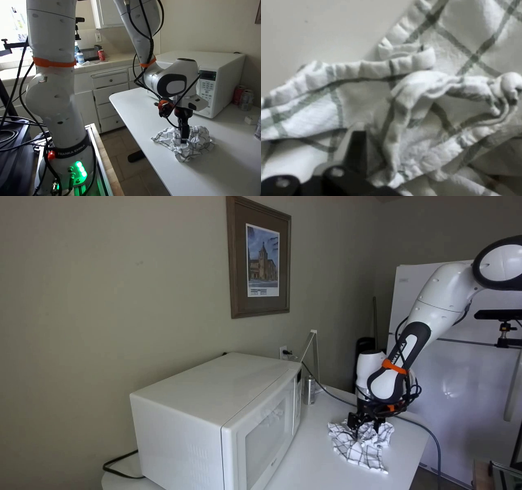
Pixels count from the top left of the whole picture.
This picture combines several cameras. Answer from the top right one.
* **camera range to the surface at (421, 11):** 18.6 cm.
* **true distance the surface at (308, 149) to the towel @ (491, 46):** 13.0 cm.
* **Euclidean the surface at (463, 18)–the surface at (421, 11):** 2.5 cm.
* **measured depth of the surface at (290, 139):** 19.2 cm.
